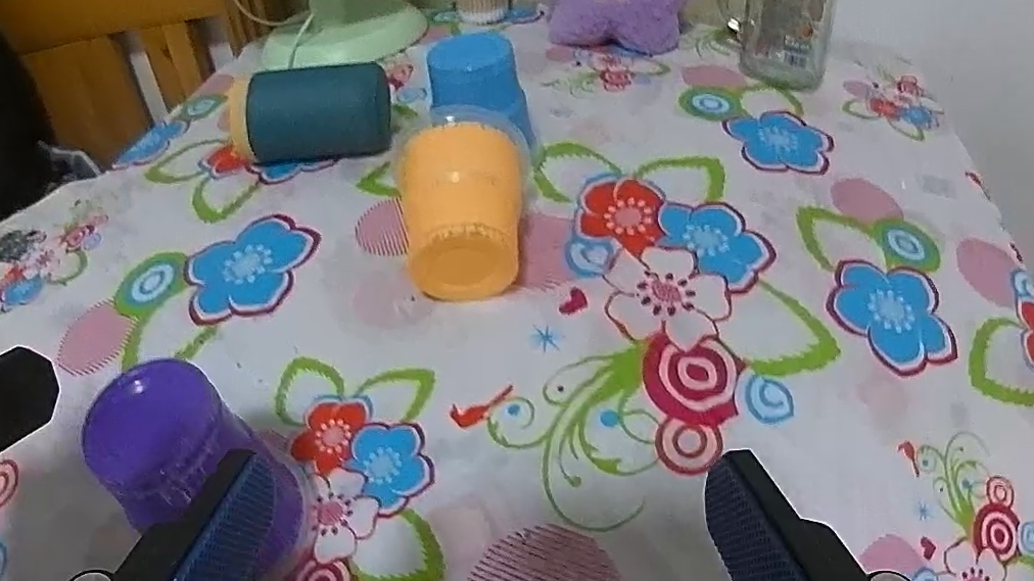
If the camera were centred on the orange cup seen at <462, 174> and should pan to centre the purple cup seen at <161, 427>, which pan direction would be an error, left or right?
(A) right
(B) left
A
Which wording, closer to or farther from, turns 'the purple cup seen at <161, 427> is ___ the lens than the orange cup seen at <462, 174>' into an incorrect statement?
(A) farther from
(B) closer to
A
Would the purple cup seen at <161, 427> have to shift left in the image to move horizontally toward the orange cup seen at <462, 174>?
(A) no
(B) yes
A
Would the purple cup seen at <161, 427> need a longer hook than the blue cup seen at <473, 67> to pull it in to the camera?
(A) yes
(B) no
B
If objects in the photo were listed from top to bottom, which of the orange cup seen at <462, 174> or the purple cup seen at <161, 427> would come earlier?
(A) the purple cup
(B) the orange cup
B
